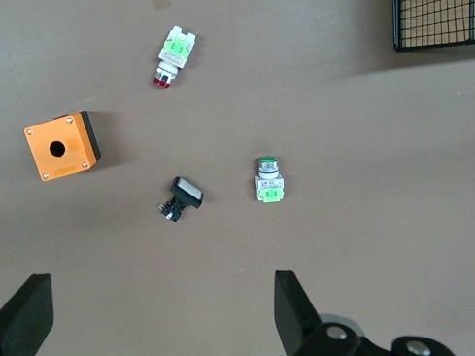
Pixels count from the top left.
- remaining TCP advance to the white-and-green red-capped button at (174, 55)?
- approx. 13.7 in
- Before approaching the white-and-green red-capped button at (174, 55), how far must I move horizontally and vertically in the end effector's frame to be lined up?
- 0.4 in to the left and 5.5 in up
